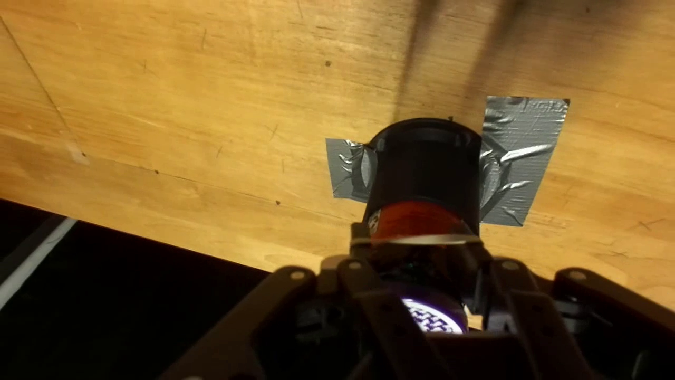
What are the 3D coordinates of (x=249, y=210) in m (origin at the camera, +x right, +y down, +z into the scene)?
(-0.097, 0.020, 0.414)

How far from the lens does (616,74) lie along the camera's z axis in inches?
8.65

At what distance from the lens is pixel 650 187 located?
10.50 inches

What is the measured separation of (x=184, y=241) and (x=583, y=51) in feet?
1.522

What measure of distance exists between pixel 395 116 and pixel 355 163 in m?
0.060

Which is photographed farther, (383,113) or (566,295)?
(383,113)

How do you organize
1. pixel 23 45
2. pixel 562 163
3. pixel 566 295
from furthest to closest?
1. pixel 23 45
2. pixel 562 163
3. pixel 566 295

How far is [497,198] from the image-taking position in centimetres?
30.7

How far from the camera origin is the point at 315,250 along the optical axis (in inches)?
17.25

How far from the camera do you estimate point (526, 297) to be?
0.101 m

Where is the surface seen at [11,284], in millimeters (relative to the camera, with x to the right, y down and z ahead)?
(-581, 163, 687)

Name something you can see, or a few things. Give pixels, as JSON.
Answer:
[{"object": "pale rubber band", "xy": [432, 240]}]

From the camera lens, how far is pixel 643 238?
30.1cm

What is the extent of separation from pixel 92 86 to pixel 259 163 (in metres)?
0.160

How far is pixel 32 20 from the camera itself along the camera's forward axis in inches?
12.04

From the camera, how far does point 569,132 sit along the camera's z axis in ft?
0.831

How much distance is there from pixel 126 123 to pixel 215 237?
16.9cm

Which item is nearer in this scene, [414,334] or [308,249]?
[414,334]
